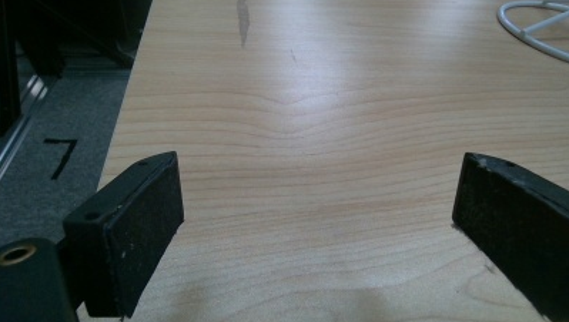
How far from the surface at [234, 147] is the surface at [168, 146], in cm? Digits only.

3.3

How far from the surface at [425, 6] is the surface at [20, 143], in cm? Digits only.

136.3

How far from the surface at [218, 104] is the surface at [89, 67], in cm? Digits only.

157.6

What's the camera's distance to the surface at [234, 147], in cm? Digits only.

15.9

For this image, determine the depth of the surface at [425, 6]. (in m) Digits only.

0.307

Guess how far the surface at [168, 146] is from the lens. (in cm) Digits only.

15.6

